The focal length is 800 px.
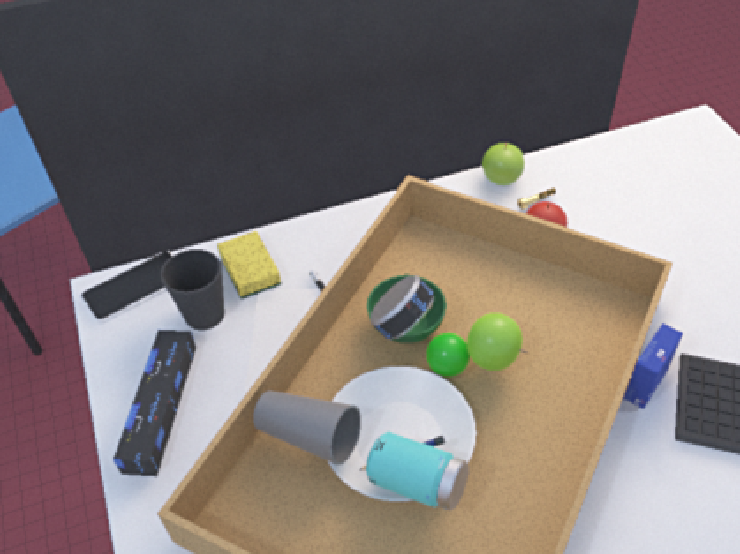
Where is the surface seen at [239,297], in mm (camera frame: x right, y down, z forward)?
(-186, 29, 1153)

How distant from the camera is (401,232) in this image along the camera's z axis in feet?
4.010

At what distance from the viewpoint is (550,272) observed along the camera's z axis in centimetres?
115.6

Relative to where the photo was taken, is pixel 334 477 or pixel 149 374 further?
pixel 149 374

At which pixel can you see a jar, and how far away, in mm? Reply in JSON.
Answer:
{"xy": [417, 471], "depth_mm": 856}

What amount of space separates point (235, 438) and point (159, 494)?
11.2cm

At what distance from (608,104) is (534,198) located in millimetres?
583

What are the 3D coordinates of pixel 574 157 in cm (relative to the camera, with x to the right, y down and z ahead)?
(34.3, -19.9, 132.6)

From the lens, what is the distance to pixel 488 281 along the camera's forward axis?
3.771 feet

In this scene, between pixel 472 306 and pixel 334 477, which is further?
pixel 472 306

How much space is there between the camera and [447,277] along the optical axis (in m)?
1.157

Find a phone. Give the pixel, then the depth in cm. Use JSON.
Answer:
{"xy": [126, 290], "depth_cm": 115.9}

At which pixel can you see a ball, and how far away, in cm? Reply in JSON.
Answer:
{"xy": [447, 355], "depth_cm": 100.4}

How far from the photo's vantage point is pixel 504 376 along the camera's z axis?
3.410ft

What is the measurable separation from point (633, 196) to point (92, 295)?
2.735 feet

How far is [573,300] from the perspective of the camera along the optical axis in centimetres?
111.9

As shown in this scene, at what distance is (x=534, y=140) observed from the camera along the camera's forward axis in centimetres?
170.3

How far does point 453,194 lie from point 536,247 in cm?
14.4

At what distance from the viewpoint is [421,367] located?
1054 mm
